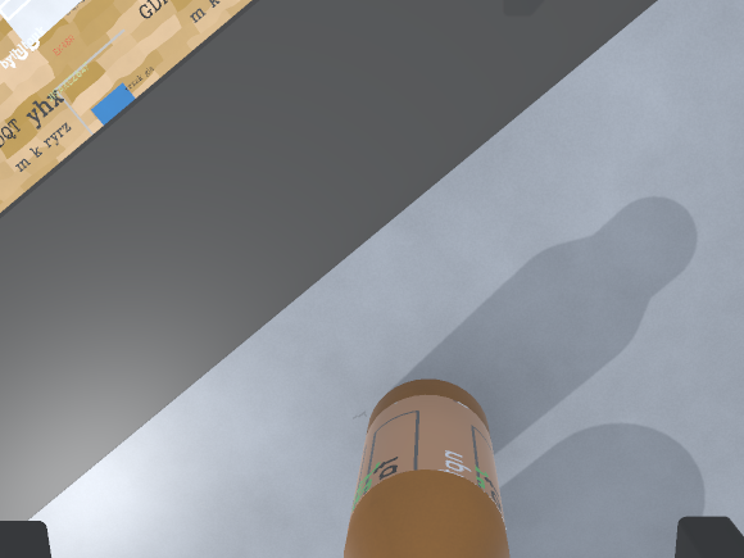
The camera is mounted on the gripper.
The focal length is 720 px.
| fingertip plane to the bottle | 6 centimeters |
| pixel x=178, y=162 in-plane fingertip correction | 7 centimeters to the left / 6 centimeters up |
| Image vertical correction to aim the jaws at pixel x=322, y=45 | up |
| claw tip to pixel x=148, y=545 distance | 21 centimeters |
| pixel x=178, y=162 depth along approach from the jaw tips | 15 centimeters |
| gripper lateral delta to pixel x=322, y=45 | 2 centimeters to the left |
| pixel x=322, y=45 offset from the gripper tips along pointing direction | 14 centimeters |
